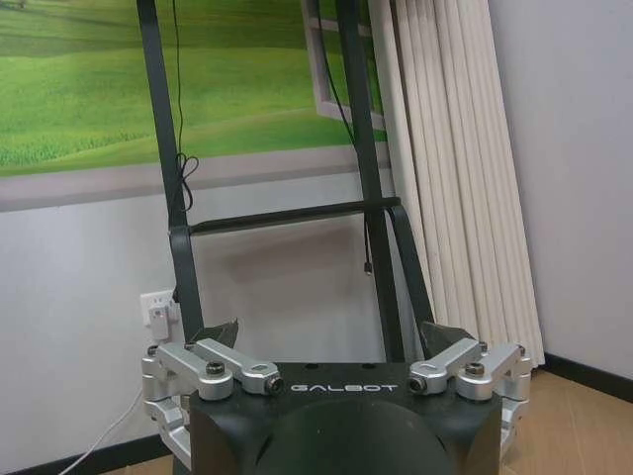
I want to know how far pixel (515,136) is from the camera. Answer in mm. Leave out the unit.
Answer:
1167
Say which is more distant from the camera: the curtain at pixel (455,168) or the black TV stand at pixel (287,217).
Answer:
curtain
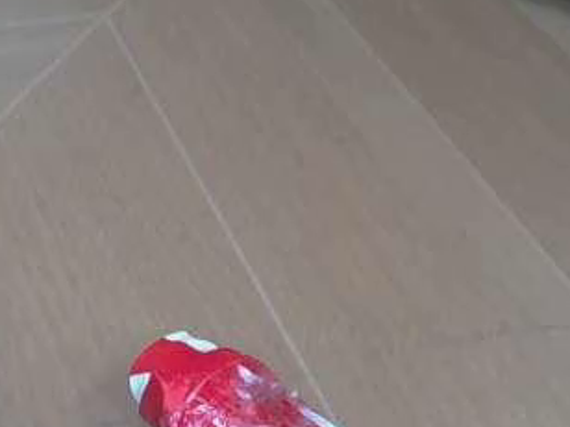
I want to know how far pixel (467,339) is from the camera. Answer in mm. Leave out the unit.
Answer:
301
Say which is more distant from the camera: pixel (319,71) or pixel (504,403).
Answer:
pixel (319,71)
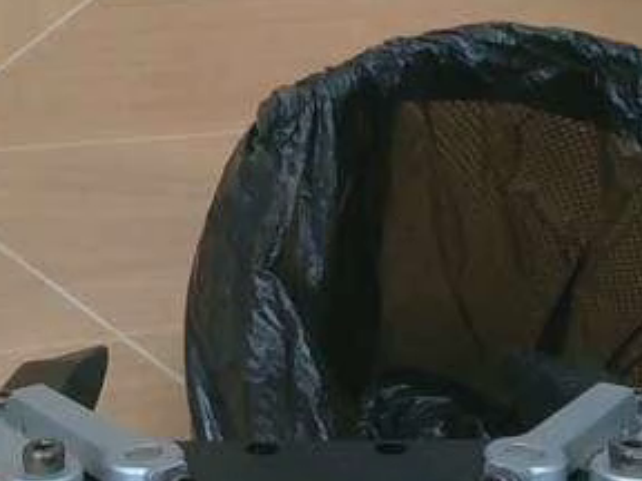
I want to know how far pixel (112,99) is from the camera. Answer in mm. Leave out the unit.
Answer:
595
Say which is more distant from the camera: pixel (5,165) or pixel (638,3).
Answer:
pixel (638,3)
